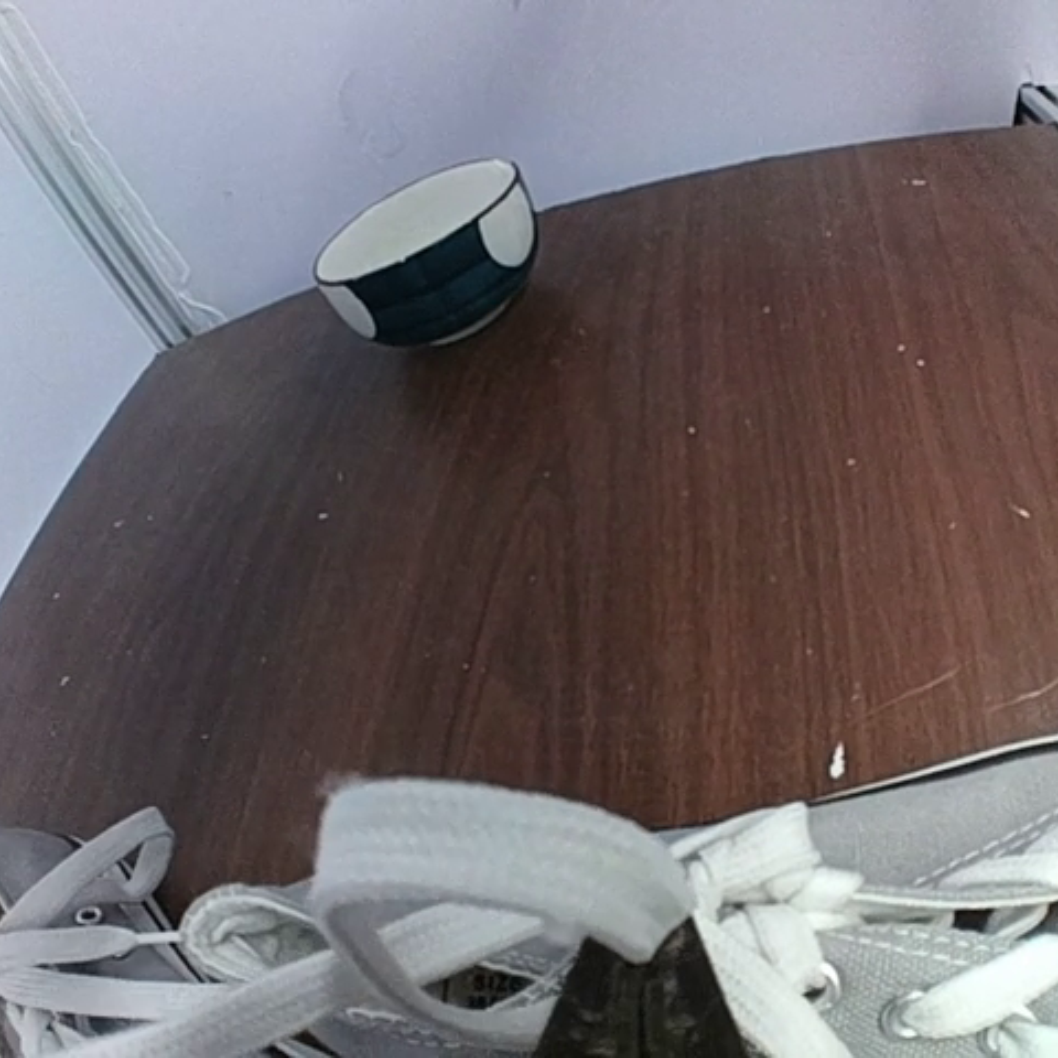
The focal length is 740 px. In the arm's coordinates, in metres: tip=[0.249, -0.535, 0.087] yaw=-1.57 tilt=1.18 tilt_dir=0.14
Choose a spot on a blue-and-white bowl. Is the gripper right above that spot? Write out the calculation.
Blue-and-white bowl: pixel (435, 258)
Spot straight below the gripper: (743, 996)
Gap right in the picture: about -0.095 m
Gap up in the picture: about 0.269 m
Picture right, in the arm's axes = (cos(yaw), sin(yaw)) = (cos(-1.57), sin(-1.57)) = (0.001, -1.000)
Picture up, in the arm's axes = (-sin(yaw), cos(yaw)) = (1.000, 0.001)
Move = gap right * picture right + gap up * picture up = -0.095 * (0.001, -1.000) + 0.269 * (1.000, 0.001) = (0.269, 0.095) m
Target = tip + move = (0.249, -0.535) + (0.269, 0.095) = (0.518, -0.440) m
Length of the move = sqrt(0.269^2 + 0.095^2) = 0.285 m
Lined up (within 0.02 m)? 0.285 >= 0.02, so no
